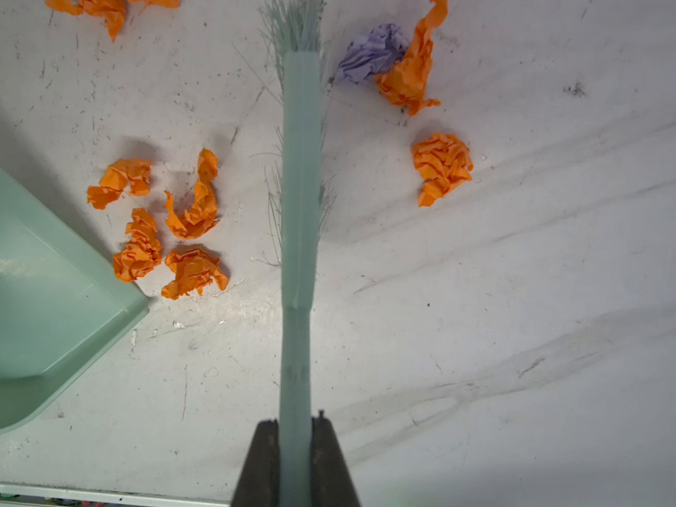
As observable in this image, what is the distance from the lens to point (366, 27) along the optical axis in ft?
0.633

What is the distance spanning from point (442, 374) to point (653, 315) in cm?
14.1

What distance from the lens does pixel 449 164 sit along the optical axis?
210 mm

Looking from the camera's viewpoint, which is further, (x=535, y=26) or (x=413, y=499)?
(x=413, y=499)

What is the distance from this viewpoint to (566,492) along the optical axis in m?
0.302

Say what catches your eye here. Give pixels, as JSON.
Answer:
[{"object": "brush", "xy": [300, 181]}]

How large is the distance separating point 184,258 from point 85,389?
0.415 ft

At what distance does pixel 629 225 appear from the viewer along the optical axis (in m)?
0.244

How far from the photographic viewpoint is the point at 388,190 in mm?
220

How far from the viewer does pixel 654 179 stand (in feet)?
0.779

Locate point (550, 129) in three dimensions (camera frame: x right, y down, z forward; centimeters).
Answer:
(12.2, -6.9, 22.1)

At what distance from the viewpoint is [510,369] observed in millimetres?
265

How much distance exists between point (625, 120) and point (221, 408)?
1.016 feet

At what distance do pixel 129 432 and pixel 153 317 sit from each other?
0.094 m

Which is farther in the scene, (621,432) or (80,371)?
(621,432)

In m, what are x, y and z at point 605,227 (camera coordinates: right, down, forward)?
(0.164, -0.016, 0.243)

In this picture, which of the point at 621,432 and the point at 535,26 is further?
the point at 621,432

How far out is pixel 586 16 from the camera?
0.675 feet
